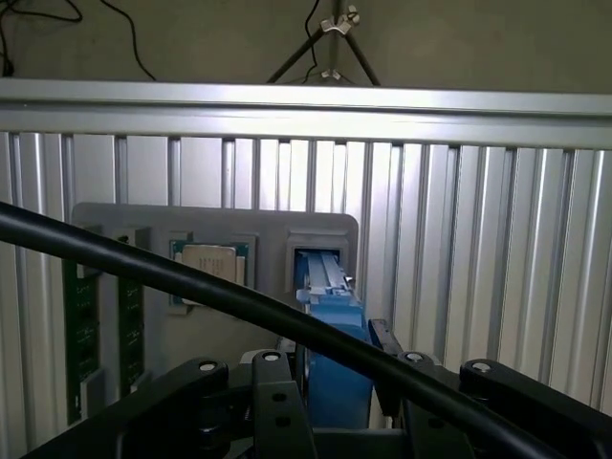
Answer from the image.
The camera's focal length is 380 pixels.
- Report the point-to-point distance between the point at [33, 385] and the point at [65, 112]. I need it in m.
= 0.213
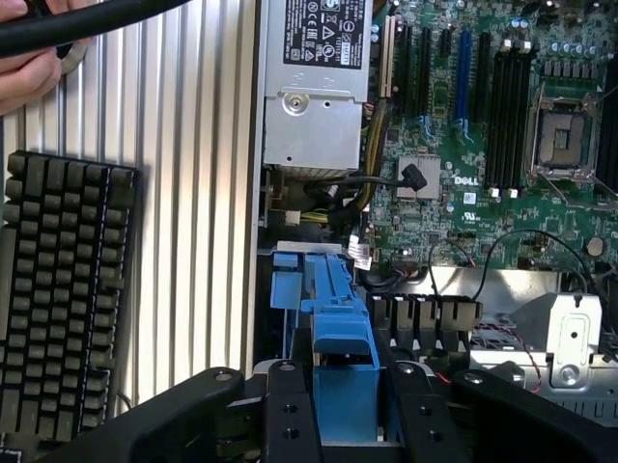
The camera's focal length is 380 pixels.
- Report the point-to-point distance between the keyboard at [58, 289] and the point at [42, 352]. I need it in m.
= 0.068
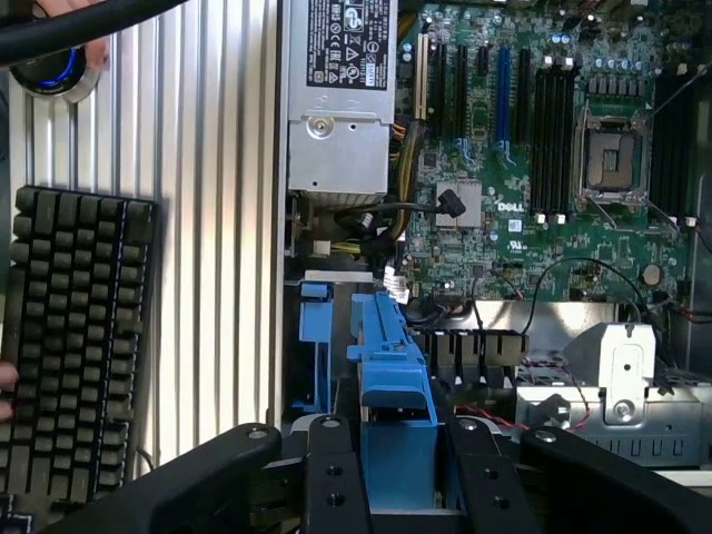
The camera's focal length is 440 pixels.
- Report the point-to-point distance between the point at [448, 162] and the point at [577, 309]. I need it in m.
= 0.207
